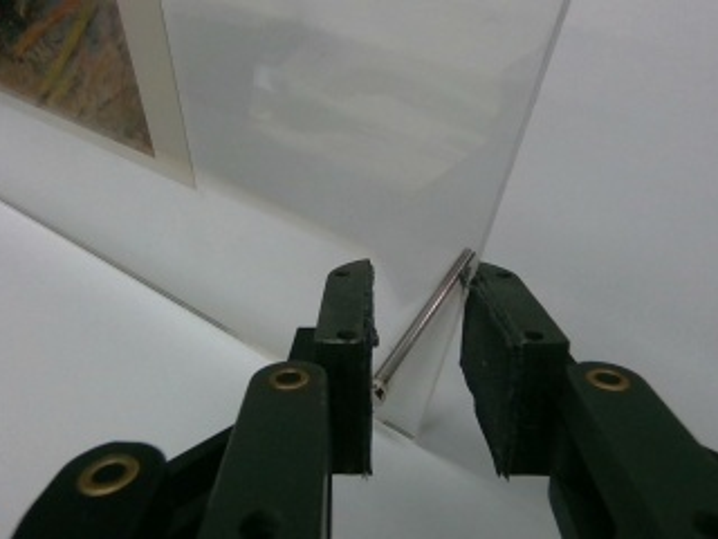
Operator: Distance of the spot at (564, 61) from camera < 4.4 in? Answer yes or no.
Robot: No
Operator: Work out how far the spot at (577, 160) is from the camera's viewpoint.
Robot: About 201 mm
